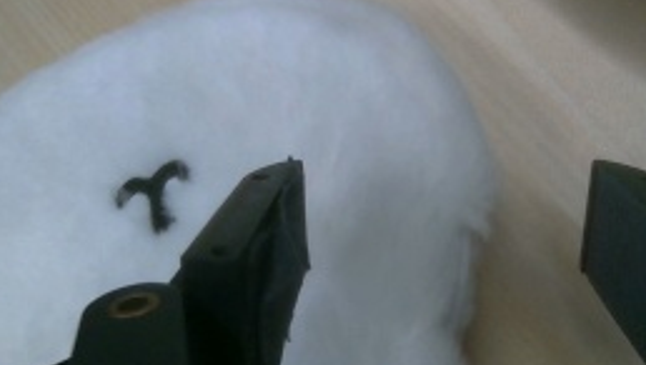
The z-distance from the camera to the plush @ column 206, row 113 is 5.5 in.
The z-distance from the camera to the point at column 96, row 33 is 7.6 in.
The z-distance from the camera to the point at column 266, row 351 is 3.0 in.
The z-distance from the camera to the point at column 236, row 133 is 5.4 in.
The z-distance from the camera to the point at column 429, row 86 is 5.3 in.
